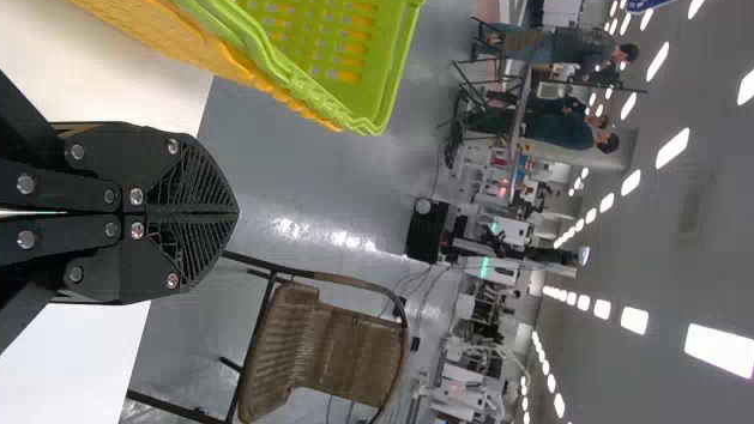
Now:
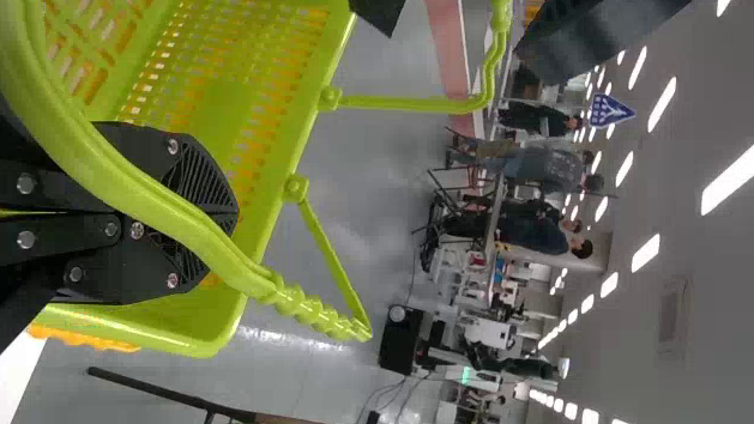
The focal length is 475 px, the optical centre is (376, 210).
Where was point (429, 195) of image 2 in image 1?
[454, 90]
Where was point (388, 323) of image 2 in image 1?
[415, 216]
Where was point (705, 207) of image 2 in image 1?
[742, 97]
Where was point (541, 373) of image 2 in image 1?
[561, 259]
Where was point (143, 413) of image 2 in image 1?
[207, 280]
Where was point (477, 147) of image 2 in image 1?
[504, 38]
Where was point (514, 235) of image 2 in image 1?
[540, 129]
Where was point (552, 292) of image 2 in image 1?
[570, 193]
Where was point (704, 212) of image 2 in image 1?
[740, 102]
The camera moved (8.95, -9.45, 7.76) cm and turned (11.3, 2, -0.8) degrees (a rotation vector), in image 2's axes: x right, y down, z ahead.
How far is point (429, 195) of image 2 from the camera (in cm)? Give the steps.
Match in image 1: (454, 90)
Lens distortion: small
Corrected for the turn = (454, 90) rotated by (-11.3, -2, 0.8) degrees = (436, 187)
Disparity in y = 187 - 195 = -8 px, too small to triangulate
Depth ≈ 506.7 cm
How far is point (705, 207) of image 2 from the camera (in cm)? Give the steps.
Match in image 1: (742, 97)
Lens distortion: small
Corrected for the turn = (742, 97) rotated by (-11.3, -2, 0.8) degrees = (708, 199)
Disparity in y = 199 - 207 = -8 px, too small to triangulate
Depth ≈ 445.4 cm
